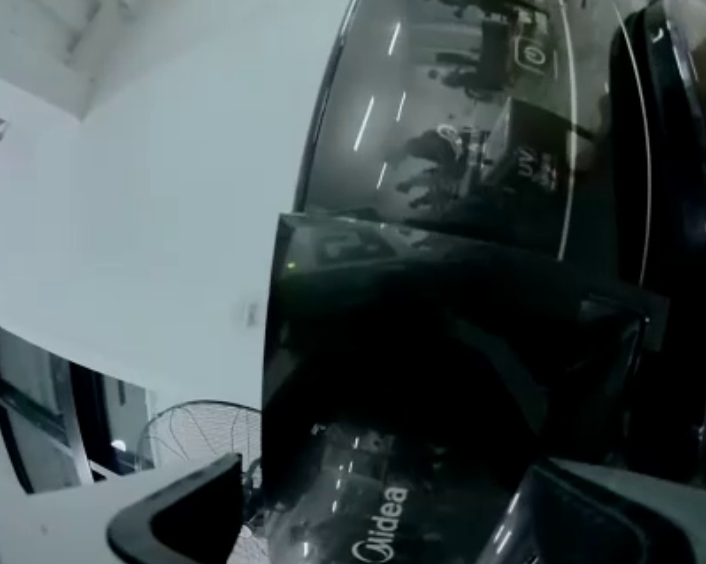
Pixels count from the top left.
Checking: how far is the spot at [222, 115] from my camera right now?
(A) 151cm (B) 95cm
=> B
Checking: how far is the spot at [268, 218] from my camera right now?
(A) 93cm (B) 166cm
=> A
Checking: how far is the spot at [190, 289] from my camera right now?
(A) 93cm (B) 165cm
=> A
Checking: how far is the spot at [275, 214] from my camera right now?
(A) 92cm (B) 181cm
=> A
